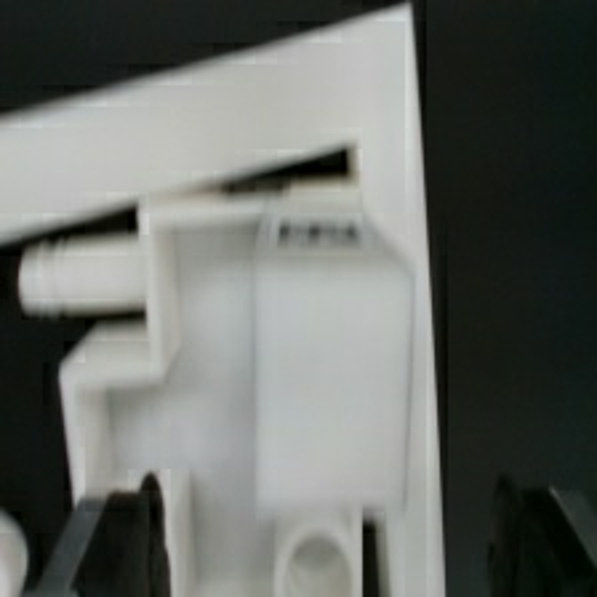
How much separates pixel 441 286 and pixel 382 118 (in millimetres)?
53

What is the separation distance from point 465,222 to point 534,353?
0.147 ft

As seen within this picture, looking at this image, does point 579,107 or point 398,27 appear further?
point 579,107

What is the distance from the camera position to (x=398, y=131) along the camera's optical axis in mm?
139

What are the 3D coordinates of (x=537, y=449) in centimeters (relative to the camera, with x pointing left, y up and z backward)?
(-10.1, -3.8, -18.3)

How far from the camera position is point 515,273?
174mm

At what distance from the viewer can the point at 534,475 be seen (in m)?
0.184

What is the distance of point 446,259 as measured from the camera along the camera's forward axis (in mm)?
170

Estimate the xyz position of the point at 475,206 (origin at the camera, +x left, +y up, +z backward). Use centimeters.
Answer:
(-6.9, 2.0, -16.9)

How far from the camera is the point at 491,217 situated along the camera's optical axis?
0.171 metres

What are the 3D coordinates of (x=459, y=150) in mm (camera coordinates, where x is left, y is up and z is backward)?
(-61, 31, -165)

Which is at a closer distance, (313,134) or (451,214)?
(313,134)

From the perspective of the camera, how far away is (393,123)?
0.138 m

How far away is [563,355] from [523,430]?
0.024 meters

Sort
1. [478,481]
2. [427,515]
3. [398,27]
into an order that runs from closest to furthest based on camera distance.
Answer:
[398,27], [427,515], [478,481]

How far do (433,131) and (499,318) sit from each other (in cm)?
5.3

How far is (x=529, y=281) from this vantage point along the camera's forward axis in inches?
6.87

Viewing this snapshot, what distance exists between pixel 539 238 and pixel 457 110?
0.155ft

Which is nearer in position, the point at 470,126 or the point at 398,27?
the point at 398,27

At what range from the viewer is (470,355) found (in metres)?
0.175

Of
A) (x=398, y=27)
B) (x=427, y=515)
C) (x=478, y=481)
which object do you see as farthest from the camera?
(x=478, y=481)

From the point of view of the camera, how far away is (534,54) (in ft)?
0.529
